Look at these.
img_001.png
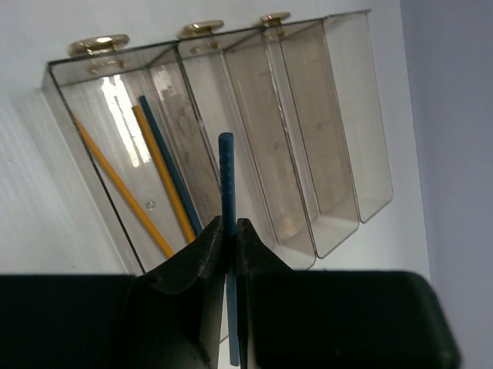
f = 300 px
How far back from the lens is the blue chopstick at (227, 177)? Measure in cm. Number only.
11.5
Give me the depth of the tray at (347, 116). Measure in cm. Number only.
41.2
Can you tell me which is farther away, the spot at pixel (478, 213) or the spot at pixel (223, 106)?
spot at pixel (478, 213)
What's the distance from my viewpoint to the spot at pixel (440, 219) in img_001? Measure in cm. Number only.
59.4
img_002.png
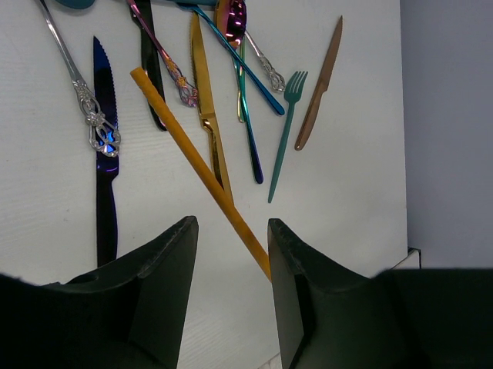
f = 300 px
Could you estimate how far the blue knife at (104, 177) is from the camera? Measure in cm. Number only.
26.0
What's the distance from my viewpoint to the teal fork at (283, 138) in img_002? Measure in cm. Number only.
38.4
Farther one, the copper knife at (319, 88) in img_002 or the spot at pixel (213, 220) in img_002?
copper knife at (319, 88) in img_002
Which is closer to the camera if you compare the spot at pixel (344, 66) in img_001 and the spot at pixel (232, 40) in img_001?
spot at pixel (232, 40) in img_001
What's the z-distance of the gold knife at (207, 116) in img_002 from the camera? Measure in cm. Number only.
31.5
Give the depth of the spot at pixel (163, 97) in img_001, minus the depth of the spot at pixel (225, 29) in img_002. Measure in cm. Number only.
-4.9
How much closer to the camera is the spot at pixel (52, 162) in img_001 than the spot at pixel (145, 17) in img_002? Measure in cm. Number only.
5.4
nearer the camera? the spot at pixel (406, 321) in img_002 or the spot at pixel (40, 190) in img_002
spot at pixel (406, 321) in img_002
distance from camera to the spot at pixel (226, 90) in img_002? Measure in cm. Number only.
33.0
